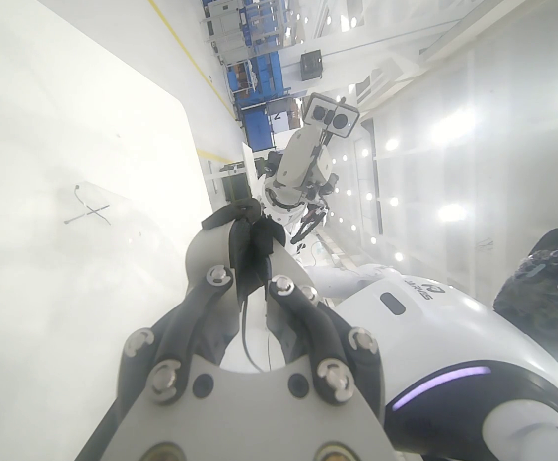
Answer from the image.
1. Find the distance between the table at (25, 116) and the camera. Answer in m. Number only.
0.252
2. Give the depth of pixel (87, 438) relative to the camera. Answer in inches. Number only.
10.5
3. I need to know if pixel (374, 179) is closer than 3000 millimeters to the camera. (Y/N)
N
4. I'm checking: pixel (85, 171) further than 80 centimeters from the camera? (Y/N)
N
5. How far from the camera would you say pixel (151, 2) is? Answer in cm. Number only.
204.2
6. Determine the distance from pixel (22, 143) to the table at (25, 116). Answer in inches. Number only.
1.5
